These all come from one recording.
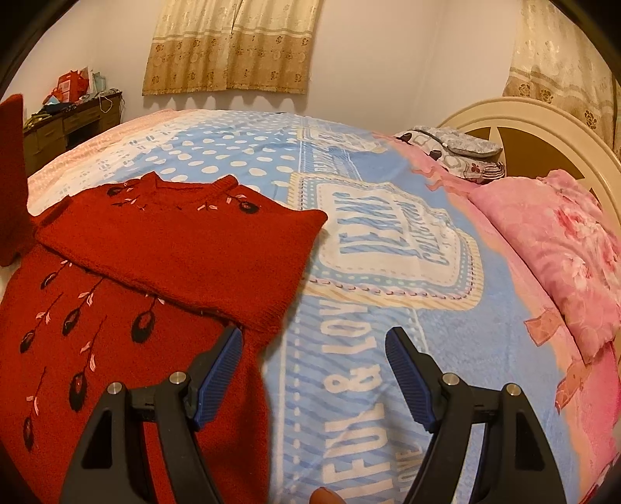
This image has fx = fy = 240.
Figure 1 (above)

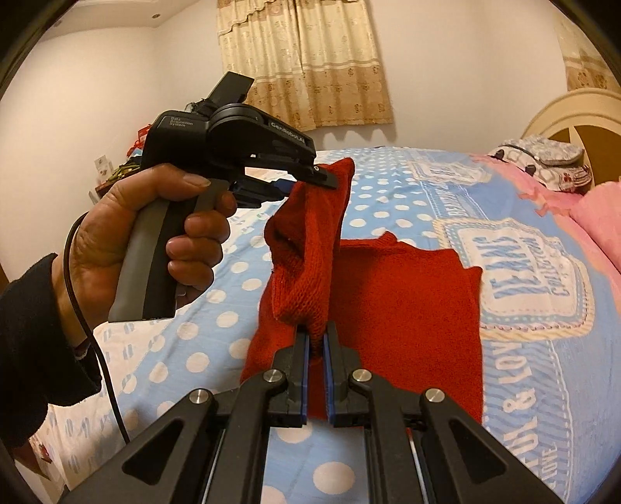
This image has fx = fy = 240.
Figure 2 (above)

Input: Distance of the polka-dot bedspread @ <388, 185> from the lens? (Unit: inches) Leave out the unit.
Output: 23.8
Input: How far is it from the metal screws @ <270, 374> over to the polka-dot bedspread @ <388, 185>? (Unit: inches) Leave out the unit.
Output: 24.7
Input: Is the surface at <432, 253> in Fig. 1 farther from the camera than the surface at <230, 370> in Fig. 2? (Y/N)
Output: Y
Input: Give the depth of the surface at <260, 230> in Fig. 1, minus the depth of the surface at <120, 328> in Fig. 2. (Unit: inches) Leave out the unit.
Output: -1.9
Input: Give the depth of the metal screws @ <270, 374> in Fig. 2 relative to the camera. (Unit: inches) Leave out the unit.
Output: 3.1
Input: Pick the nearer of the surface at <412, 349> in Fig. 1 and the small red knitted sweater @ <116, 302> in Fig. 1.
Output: surface at <412, 349> in Fig. 1
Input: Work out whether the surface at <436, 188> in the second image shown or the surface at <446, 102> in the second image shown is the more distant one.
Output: surface at <446, 102> in the second image shown
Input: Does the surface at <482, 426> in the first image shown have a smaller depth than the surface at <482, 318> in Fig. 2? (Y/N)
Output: Y
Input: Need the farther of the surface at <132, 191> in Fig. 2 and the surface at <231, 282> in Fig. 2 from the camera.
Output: surface at <231, 282> in Fig. 2
